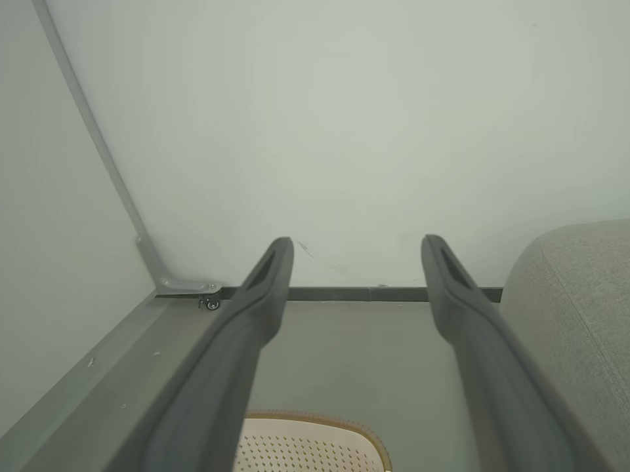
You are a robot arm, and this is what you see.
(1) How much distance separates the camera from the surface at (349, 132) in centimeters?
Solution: About 71.4 centimetres.
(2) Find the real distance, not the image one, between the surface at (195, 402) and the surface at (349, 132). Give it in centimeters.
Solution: About 70.5 centimetres.
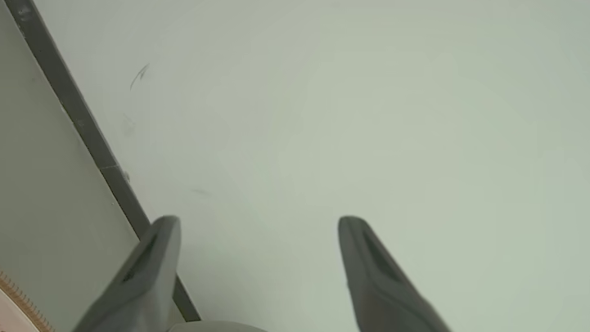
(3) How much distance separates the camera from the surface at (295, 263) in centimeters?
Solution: About 95.6 centimetres.
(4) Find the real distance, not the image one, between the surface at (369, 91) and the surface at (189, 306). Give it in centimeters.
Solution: About 72.0 centimetres.
